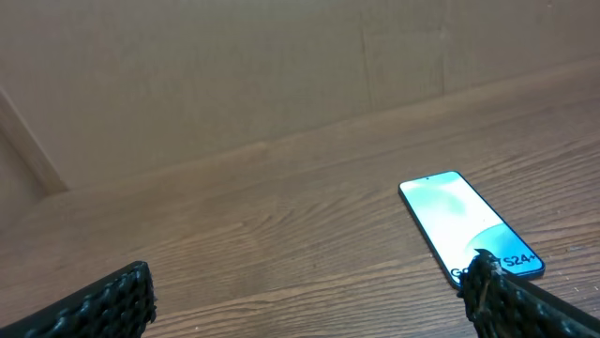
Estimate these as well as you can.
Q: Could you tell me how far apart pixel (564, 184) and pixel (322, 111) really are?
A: Approx. 38.2 centimetres
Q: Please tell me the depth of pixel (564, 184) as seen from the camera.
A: Approx. 32.3 centimetres
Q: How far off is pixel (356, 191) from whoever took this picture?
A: Approx. 40.4 centimetres
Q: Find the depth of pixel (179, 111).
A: Approx. 56.1 centimetres
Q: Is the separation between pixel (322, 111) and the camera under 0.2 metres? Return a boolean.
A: False
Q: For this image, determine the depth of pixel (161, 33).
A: Approx. 49.6 centimetres
